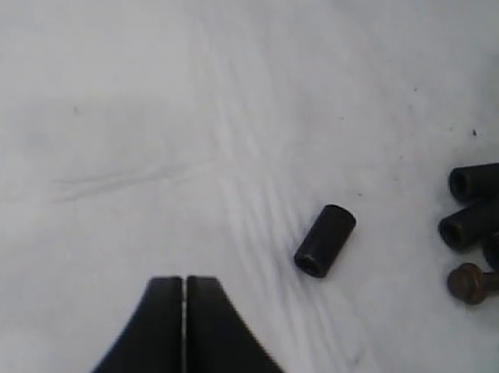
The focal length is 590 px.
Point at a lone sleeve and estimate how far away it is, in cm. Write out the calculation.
Location: (324, 242)
Endpoints: (305, 273), (344, 208)
Size in pixels = √((344 - 305)² + (273 - 208)²) = 76 px
True size ≈ 3.7 cm
Distance from the camera = focal length · true size / size in pixels = 590 · 3.7 / 76 = 28.7 cm
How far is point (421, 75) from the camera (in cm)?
35.0
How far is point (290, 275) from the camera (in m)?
0.291
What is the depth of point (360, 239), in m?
0.303
